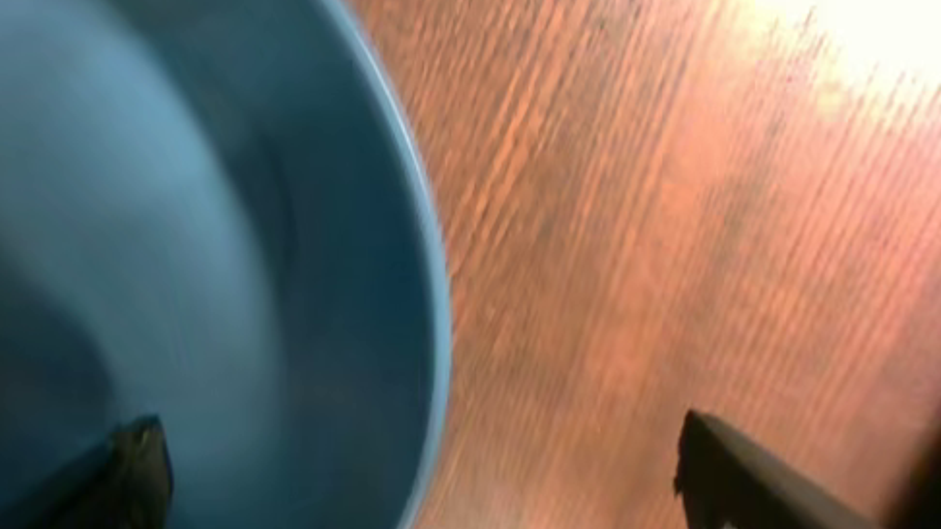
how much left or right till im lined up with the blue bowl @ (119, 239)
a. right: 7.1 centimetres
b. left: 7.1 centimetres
b. left: 7.1 centimetres
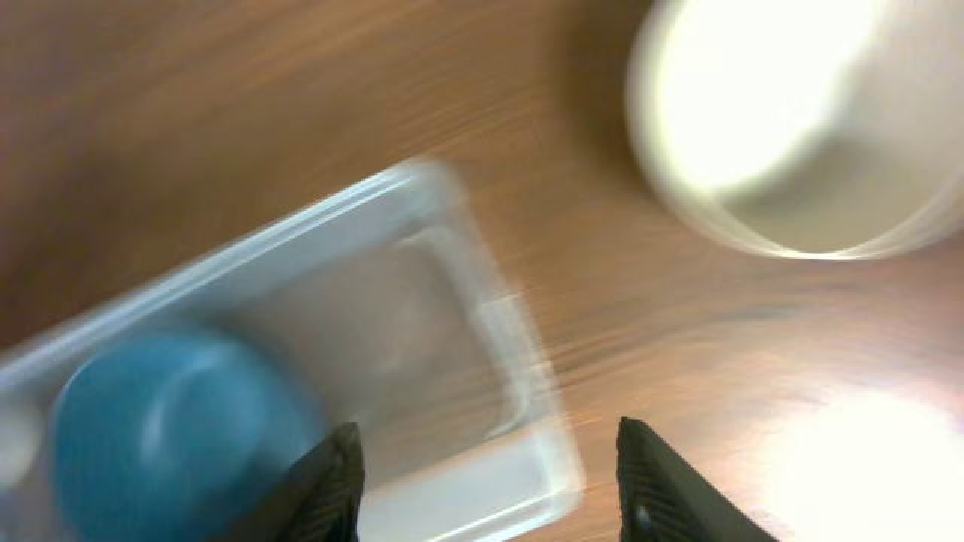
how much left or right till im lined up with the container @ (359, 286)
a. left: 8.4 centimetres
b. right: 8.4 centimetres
a. left: 8.4 centimetres
